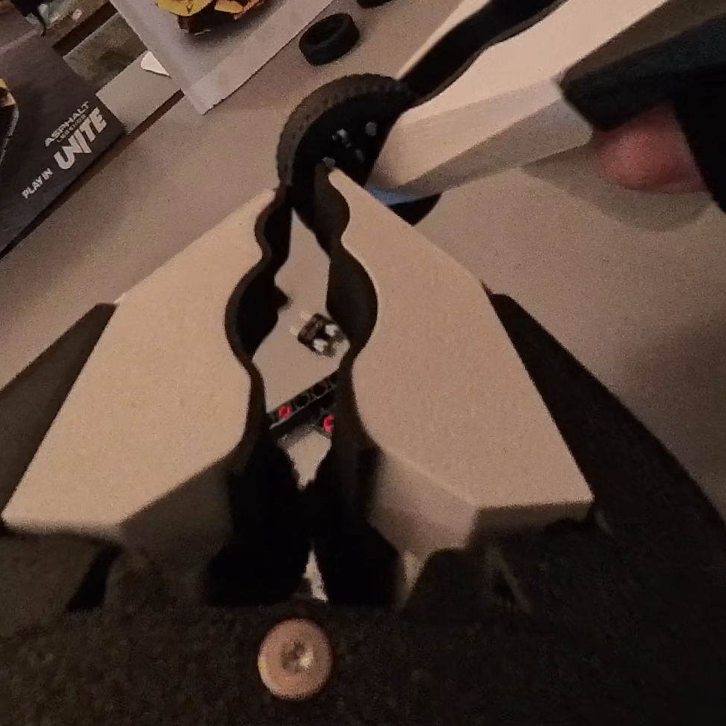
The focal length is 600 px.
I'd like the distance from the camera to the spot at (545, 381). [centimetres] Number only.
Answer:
8.5
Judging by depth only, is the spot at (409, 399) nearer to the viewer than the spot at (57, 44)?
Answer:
Yes
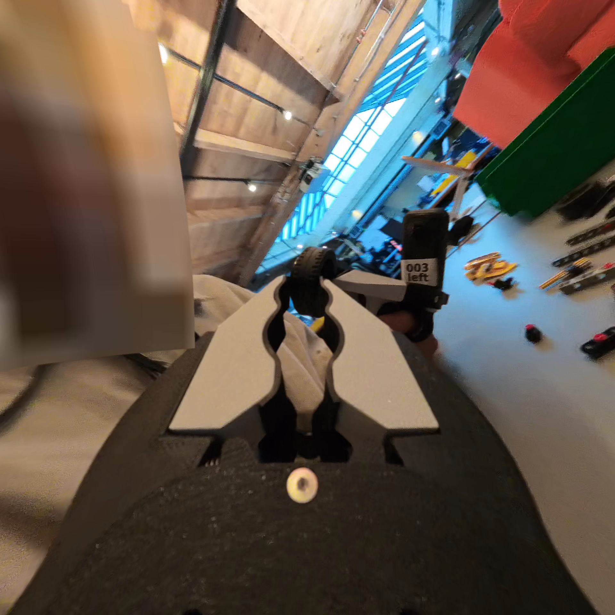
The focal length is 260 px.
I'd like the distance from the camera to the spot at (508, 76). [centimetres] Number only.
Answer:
52.5
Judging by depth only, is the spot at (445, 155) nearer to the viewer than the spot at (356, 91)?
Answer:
Yes
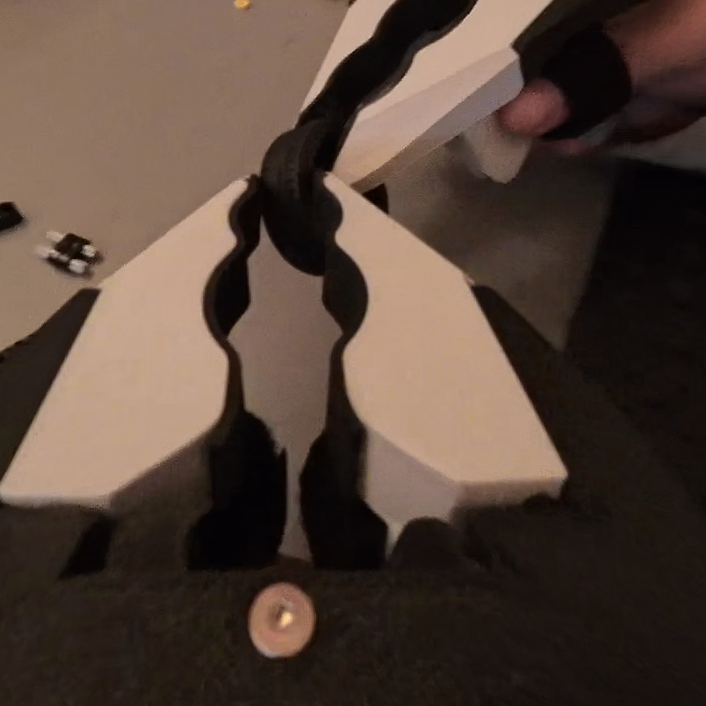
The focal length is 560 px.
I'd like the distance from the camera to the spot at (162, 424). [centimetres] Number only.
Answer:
7.3
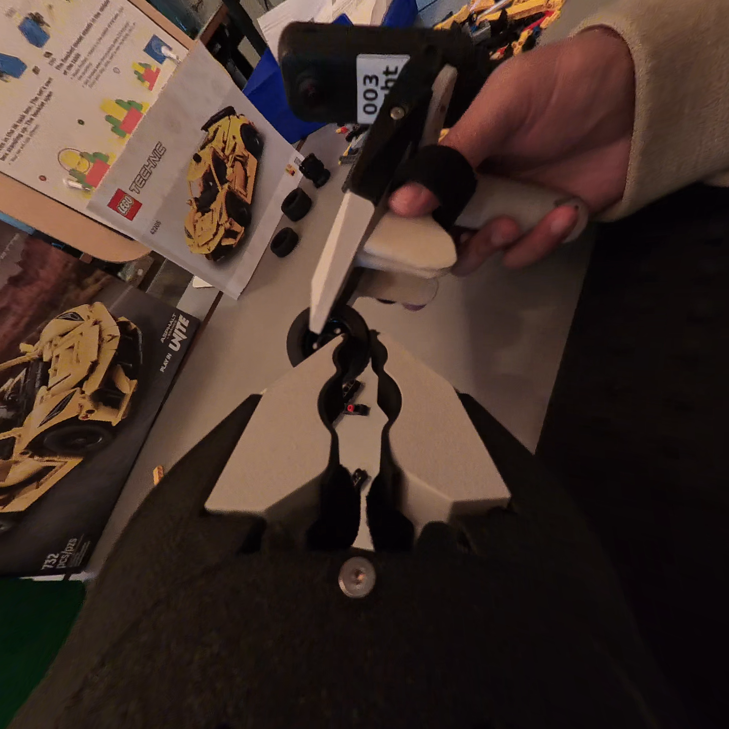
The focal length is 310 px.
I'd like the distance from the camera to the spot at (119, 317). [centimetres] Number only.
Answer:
43.0
